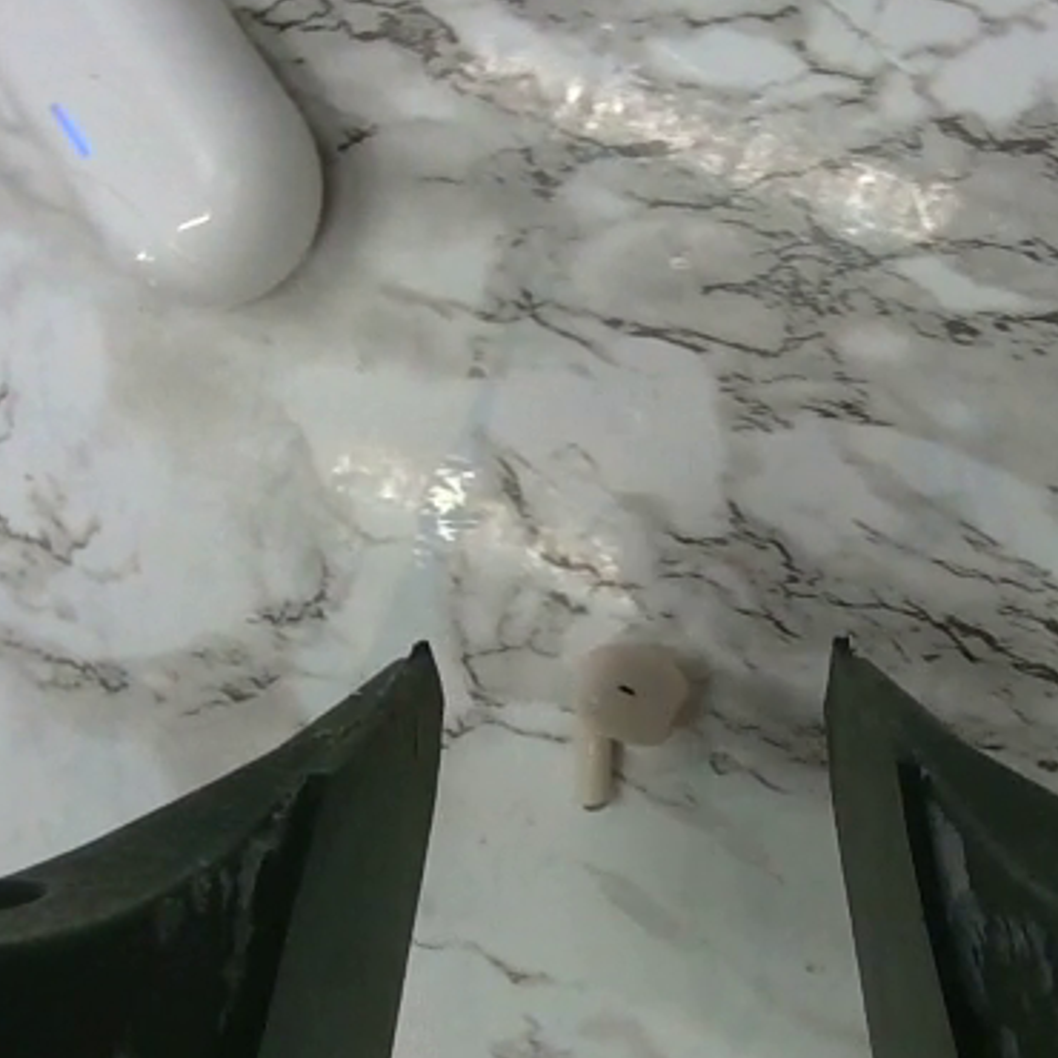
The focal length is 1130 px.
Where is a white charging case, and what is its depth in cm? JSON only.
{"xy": [118, 47], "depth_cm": 16.9}
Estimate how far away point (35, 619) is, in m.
0.226
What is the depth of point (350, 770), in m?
0.107
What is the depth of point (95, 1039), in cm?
6.2
